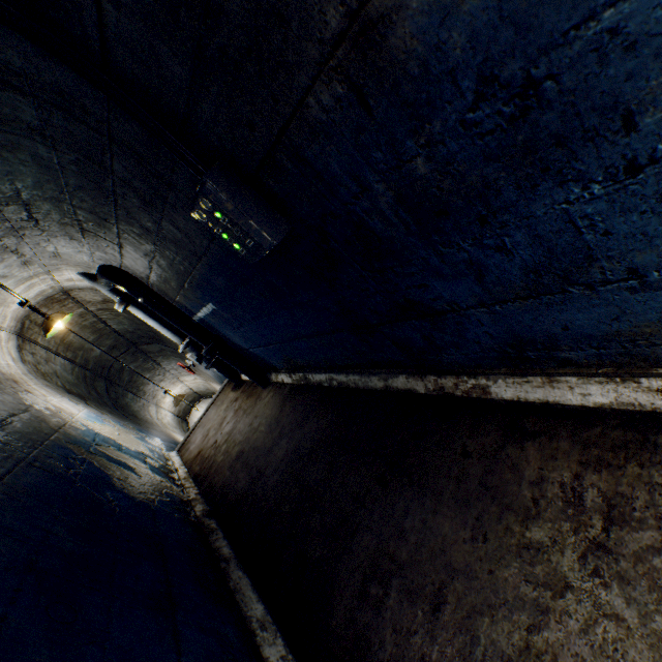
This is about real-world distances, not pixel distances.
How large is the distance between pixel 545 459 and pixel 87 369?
24.1ft

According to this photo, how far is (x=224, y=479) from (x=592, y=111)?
3983 millimetres

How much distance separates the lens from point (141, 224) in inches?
97.7

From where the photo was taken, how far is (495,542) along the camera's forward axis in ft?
4.36

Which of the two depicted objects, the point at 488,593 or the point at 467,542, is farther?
the point at 467,542

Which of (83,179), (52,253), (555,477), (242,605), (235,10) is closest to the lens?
(235,10)

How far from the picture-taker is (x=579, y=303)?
1.10 metres

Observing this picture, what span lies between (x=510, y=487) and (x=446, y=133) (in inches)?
54.8

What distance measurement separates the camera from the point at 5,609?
1.07 metres

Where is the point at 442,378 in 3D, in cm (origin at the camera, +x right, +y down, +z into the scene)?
(66, 28, 197)

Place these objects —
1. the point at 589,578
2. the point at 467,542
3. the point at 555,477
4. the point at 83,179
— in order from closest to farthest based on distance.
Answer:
the point at 589,578
the point at 555,477
the point at 467,542
the point at 83,179

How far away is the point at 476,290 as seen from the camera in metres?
1.29

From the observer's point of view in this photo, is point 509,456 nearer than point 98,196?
Yes

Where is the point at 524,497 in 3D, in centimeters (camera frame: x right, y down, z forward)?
(79, 68, 136)

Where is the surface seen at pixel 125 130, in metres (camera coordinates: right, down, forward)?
(-0.98, -0.96, 1.58)

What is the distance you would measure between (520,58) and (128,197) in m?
2.30

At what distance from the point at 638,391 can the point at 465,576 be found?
3.18ft

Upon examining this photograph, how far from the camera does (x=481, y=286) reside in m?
1.25

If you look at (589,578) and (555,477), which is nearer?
(589,578)

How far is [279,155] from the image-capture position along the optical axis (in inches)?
48.6

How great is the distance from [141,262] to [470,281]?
3189 mm

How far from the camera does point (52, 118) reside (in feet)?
5.55

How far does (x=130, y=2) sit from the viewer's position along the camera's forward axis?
1020 millimetres
